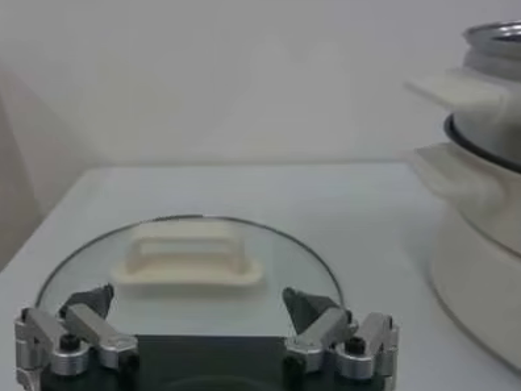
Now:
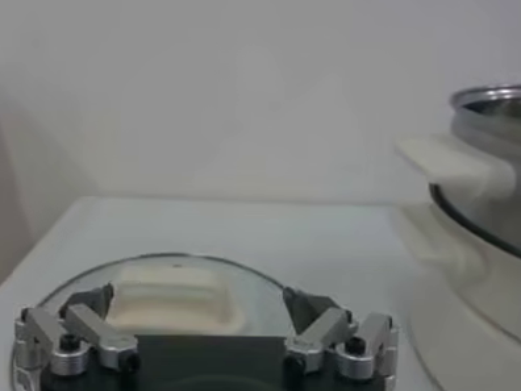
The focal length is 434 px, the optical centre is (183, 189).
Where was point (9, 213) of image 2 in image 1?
[17, 190]
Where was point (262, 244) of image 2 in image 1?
[273, 202]
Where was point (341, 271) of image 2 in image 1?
[354, 224]
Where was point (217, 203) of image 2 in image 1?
[225, 167]
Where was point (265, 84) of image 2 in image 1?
[268, 44]
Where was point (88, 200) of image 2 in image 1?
[96, 171]
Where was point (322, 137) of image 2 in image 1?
[329, 95]
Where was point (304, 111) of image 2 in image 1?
[309, 69]
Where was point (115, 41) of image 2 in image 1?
[114, 7]
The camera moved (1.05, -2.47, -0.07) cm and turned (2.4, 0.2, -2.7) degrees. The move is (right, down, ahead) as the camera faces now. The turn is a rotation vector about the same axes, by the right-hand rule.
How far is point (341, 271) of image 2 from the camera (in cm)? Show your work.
Same point in image 1: (354, 224)
Lens distortion: small
Corrected for the turn = (354, 224) rotated by (-2.4, -0.2, 2.7) degrees = (351, 250)
Parallax in y = 250 - 271 = -21 px
Pixels from centre = 250 - 189 = 61 px
Depth = (focal length · move down - pixels from centre · move ahead) / parallax = (434 · (-2.47) - 61 · (-0.07)) / (-21) = (-1071.98 - (-4.27)) / (-21) = -1067.71 / (-21) = 50.8 cm
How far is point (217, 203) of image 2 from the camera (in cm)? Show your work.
Same point in image 1: (225, 167)
Lens distortion: small
Corrected for the turn = (225, 167) rotated by (-2.4, -0.2, 2.7) degrees = (224, 187)
Parallax in y = 187 - 203 = -16 px
Pixels from centre = 187 - 189 = -2 px
Depth = (focal length · move down - pixels from centre · move ahead) / parallax = (434 · (-2.47) - (-2) · (-0.07)) / (-16) = (-1071.98 - 0.14) / (-16) = -1072.12 / (-16) = 67.0 cm
